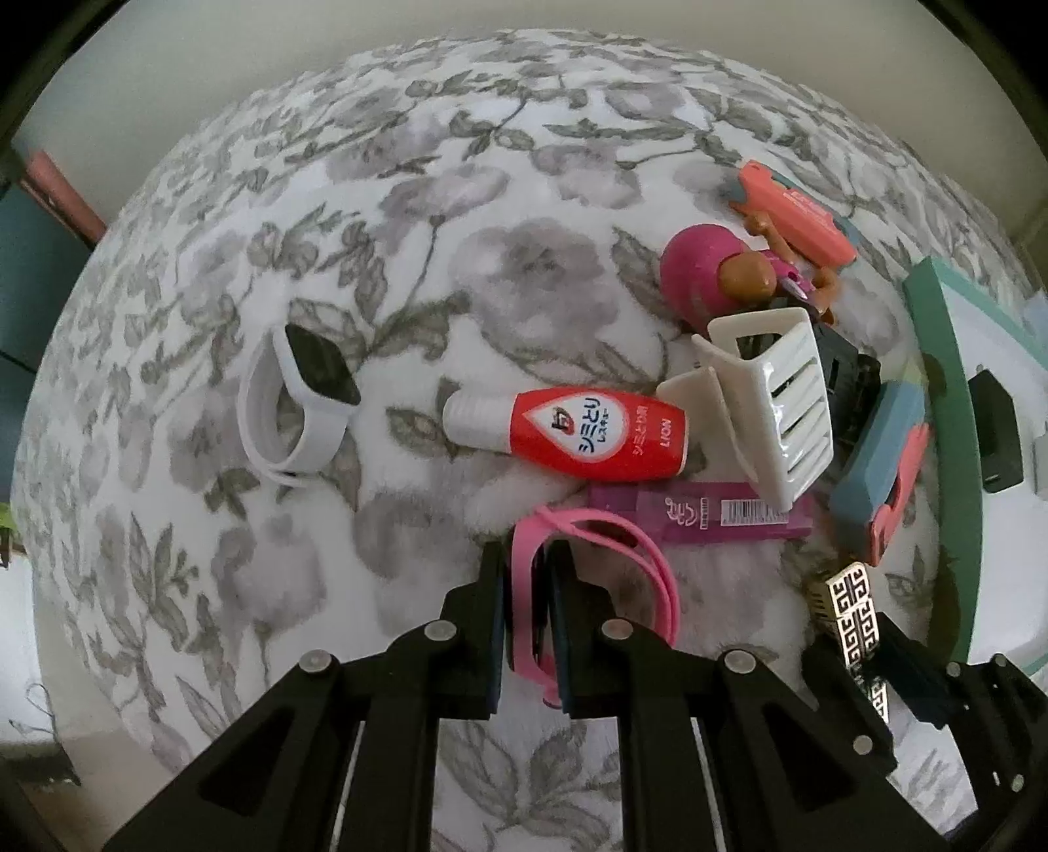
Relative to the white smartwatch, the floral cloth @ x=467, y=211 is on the right in the image.
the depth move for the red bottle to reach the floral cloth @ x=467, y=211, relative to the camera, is farther
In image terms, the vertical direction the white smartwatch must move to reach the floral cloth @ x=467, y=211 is up.
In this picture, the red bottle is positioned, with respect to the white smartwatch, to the right.
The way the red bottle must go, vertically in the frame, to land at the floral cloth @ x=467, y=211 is up.
